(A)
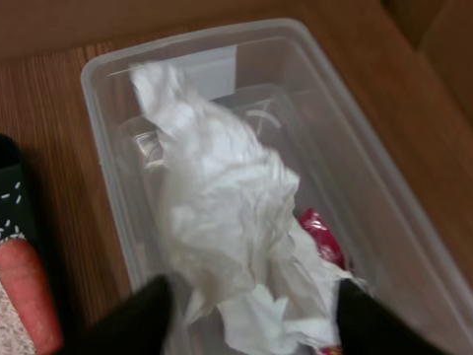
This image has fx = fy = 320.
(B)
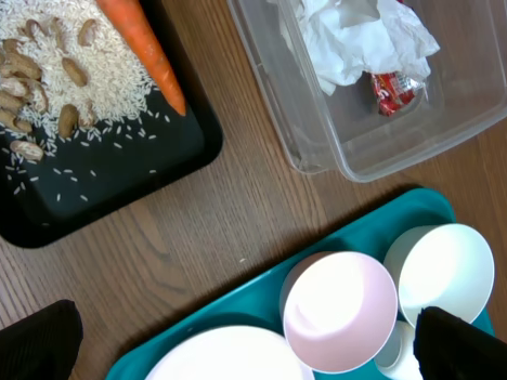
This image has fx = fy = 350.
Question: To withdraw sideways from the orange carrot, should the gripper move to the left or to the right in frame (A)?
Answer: right

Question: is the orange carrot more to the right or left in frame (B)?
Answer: left

